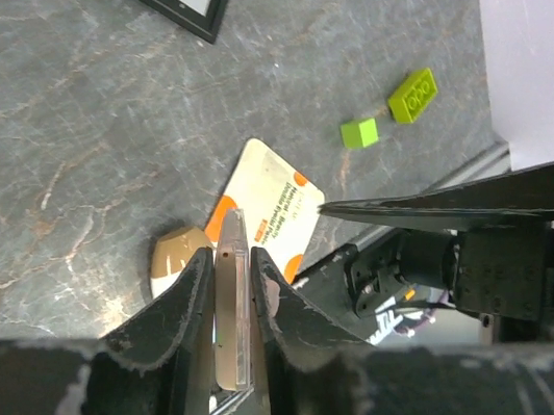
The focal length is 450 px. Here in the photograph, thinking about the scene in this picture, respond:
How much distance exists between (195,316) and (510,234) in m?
0.167

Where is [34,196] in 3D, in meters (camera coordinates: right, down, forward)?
(-0.155, -0.007, 0.274)

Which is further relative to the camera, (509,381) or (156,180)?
(156,180)

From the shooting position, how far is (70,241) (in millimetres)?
291

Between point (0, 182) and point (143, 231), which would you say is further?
point (143, 231)

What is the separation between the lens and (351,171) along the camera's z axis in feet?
1.568

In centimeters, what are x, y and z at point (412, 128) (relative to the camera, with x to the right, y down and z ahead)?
(16.0, -9.4, 54.9)

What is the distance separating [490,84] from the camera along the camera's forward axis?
68.2cm

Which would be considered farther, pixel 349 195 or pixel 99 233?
pixel 349 195

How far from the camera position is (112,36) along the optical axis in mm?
298

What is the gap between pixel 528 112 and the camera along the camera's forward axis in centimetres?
67.2

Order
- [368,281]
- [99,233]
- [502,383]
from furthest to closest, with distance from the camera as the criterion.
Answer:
[368,281], [99,233], [502,383]

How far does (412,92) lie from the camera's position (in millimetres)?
512

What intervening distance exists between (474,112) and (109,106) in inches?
20.52

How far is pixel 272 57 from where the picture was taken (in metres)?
0.394

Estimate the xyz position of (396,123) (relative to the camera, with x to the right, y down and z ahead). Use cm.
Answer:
(13.4, -9.6, 52.4)

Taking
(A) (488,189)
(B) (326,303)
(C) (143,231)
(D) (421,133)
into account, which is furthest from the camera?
(D) (421,133)

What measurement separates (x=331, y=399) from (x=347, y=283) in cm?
45.6

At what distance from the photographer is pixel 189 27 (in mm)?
315

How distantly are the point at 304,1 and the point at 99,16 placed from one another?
0.199 m

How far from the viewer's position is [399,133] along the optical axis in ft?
1.739

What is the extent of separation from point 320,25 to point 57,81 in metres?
0.255

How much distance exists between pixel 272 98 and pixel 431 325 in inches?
15.22
